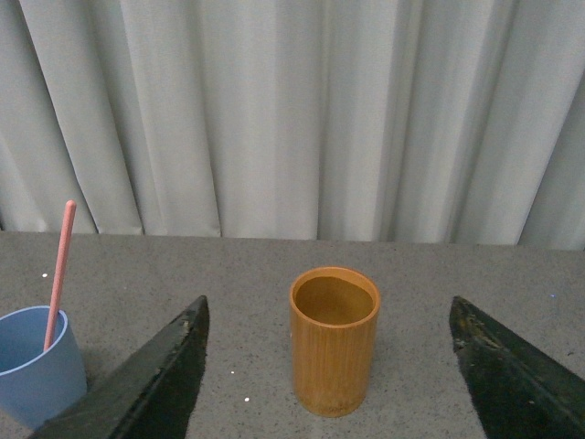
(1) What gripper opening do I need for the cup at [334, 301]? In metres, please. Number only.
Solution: 0.07
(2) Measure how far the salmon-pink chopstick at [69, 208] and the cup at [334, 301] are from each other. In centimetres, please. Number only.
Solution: 26
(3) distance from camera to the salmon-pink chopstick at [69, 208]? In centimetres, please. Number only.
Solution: 32
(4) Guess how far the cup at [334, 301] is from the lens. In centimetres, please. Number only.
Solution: 38
